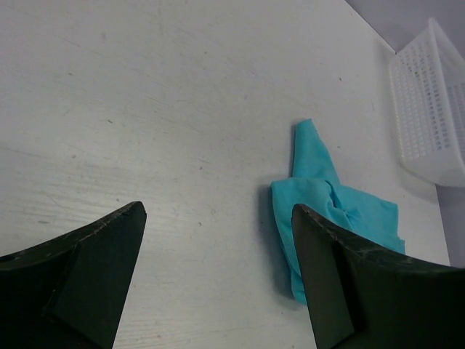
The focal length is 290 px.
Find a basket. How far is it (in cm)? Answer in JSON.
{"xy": [426, 70], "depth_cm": 56.5}
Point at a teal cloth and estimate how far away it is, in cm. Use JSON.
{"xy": [314, 185], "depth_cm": 31.0}
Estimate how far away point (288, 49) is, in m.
0.429
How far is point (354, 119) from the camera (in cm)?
50.8
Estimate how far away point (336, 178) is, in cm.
37.0
